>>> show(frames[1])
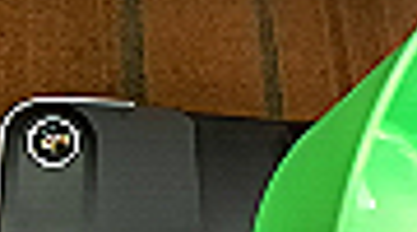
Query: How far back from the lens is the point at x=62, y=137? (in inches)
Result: It's roughly 17.8 in from the lens.
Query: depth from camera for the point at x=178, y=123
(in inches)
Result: The depth is 20.2 in.
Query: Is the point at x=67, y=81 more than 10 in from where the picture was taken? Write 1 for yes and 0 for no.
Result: 1
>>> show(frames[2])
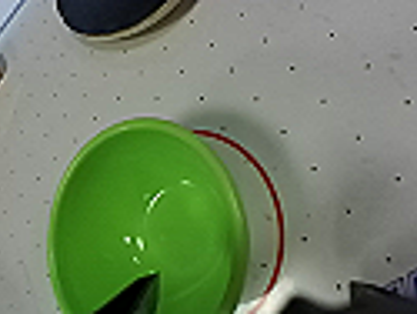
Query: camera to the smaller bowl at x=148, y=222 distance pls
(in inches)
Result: Estimated at 7.4 in.
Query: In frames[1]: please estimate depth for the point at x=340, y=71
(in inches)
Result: Roughly 42.8 in from the viewpoint.
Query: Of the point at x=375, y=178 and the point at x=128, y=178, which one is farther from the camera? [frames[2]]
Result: It would be the point at x=128, y=178.
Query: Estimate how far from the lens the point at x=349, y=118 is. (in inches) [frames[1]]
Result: I'd say 5.1 in.
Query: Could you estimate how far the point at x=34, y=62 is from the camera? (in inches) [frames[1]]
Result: About 29.4 in.
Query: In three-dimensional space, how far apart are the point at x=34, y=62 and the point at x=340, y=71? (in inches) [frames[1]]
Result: About 28.8 in apart.
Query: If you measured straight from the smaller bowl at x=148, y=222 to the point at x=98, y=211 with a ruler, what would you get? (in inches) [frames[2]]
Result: Somewhere around 1.2 in.
